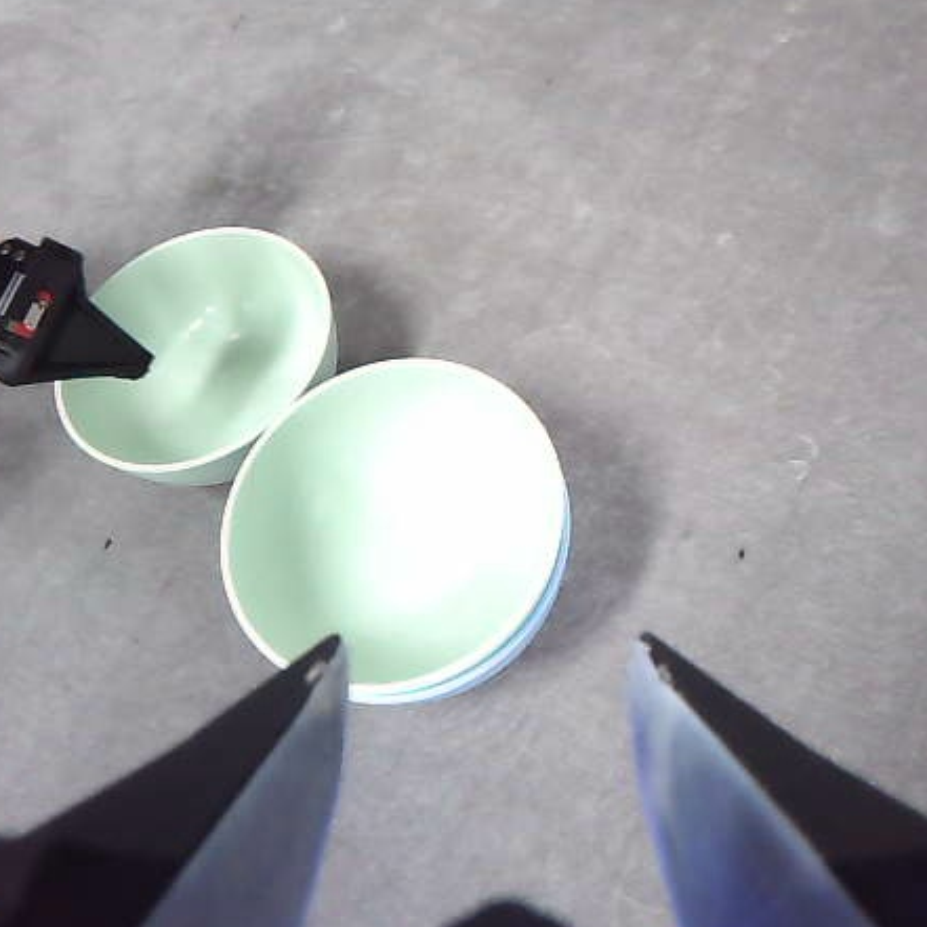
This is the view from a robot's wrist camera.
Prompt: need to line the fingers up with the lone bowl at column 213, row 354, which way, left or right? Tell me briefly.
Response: I'm going with left.

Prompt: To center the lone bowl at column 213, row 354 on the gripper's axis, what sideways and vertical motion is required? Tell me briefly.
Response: It's 14.7 cm left and 4.9 cm down.

